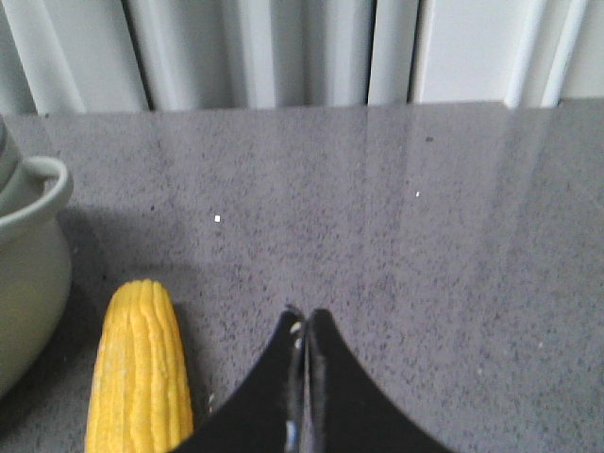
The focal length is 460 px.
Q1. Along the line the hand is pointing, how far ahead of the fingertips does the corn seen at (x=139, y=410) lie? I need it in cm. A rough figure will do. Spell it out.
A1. eight centimetres

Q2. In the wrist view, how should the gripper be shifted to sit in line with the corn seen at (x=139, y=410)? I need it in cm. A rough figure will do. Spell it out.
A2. left eight centimetres; down nine centimetres

